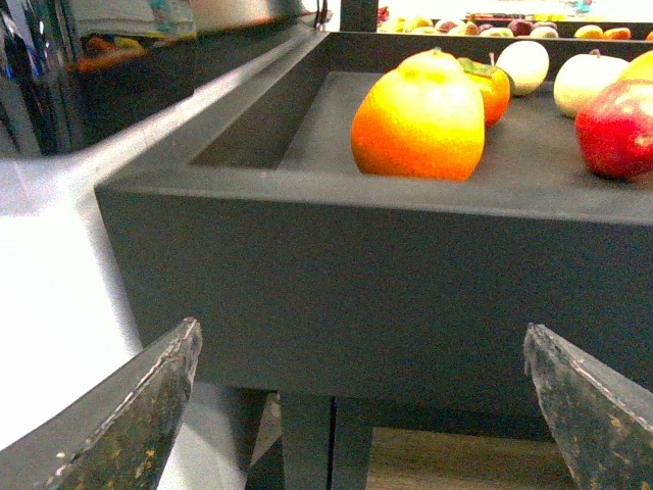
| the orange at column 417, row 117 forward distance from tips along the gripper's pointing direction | 167 mm |
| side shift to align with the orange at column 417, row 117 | 45 mm to the right |
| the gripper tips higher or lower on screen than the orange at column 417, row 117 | lower |
